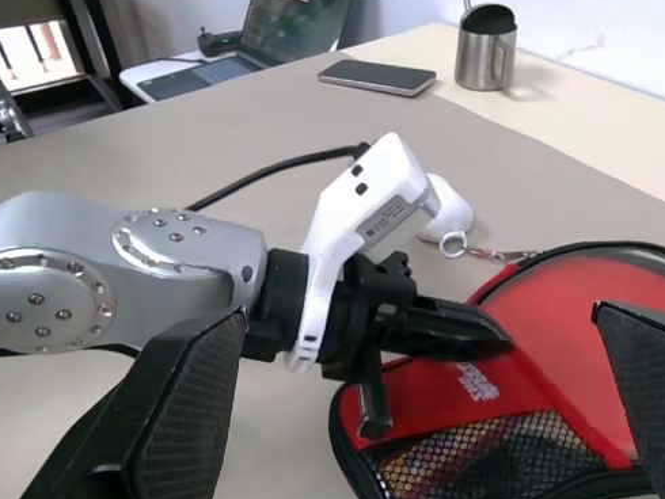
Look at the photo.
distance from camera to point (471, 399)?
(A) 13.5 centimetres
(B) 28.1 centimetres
B
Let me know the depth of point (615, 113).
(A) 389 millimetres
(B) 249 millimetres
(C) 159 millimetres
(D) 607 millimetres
D
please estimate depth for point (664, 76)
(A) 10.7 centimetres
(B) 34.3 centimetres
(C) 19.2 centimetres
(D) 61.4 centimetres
D
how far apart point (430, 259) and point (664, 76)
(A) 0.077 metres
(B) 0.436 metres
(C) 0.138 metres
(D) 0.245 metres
B
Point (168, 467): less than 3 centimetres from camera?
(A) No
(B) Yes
A
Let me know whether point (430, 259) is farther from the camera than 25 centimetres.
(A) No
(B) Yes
B
